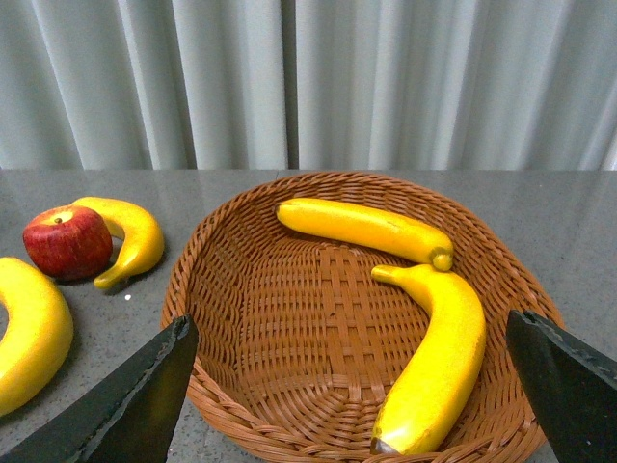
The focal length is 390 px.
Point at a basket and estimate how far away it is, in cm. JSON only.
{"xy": [307, 341], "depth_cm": 29.3}
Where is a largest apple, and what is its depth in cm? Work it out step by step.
Location: (67, 238)
Endpoints: (54, 208), (82, 278)
Size in the image = √((82 − 54)² + (278 − 208)²) = 75 px
True size ≈ 7.1 cm
Depth = focal length × true size / size in the image = 390 × 7.1 / 75 = 36.9 cm
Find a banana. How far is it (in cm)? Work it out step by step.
Location: (395, 233)
Endpoints: (279, 204), (452, 251)
Size in the image = √((452 − 279)² + (251 − 204)²) = 179 px
True size ≈ 17.7 cm
Depth = focal length × true size / size in the image = 390 × 17.7 / 179 = 38.6 cm
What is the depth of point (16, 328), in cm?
27.0
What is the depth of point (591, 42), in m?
0.56
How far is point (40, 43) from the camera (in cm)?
56.1
